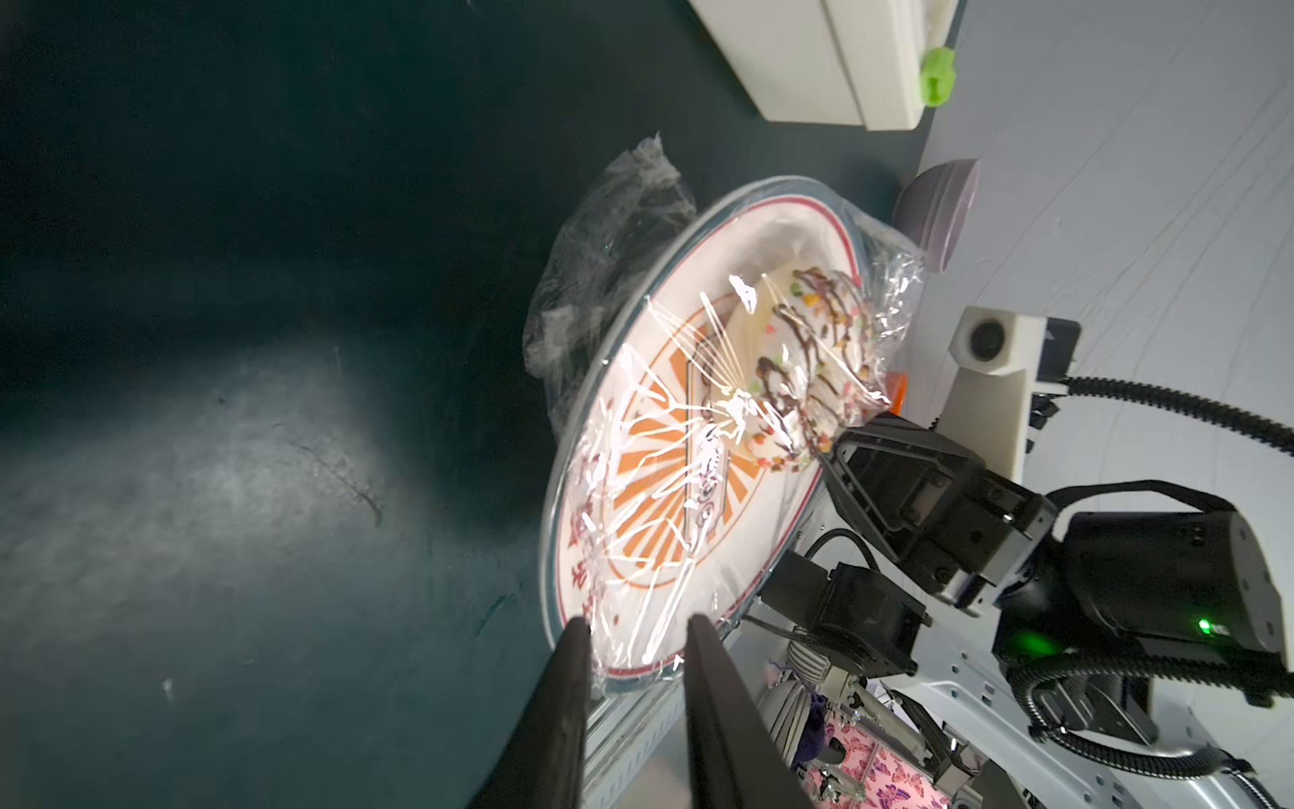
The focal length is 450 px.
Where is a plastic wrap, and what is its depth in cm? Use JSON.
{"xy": [757, 330], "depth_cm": 14.1}
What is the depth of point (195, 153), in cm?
8.9
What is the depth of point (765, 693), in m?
0.74
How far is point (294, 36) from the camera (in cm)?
9.4
